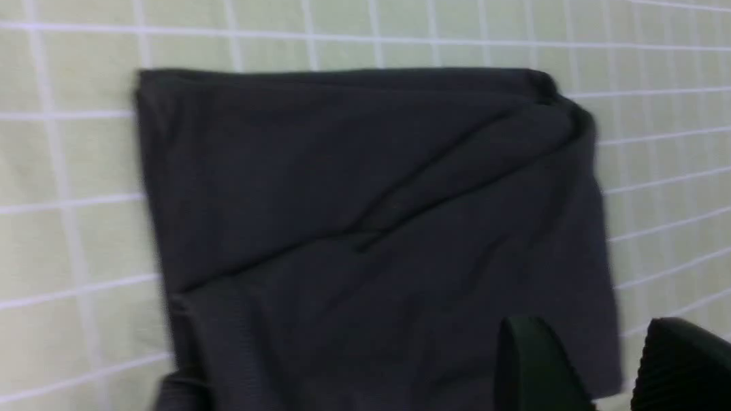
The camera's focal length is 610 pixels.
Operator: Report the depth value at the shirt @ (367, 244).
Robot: Approx. 34.0 centimeters
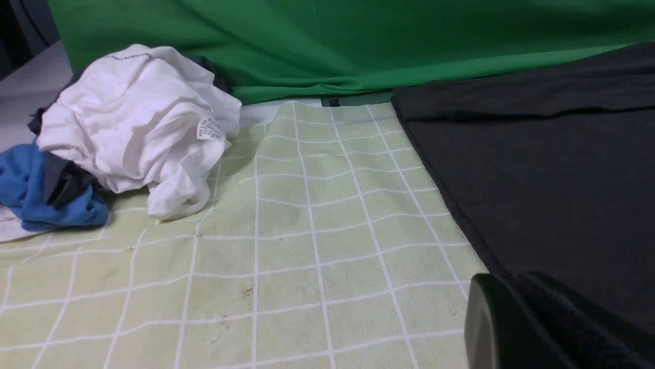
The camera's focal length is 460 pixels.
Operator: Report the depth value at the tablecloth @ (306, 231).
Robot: Approx. 38.1 centimeters
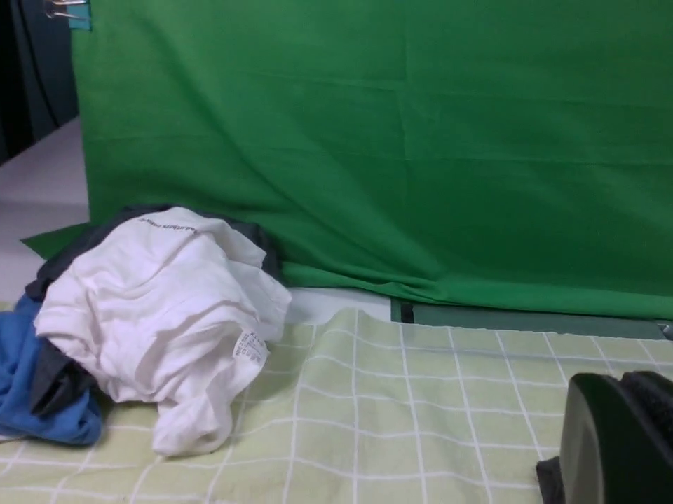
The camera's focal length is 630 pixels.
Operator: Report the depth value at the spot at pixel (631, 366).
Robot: Approx. 57.5 centimeters
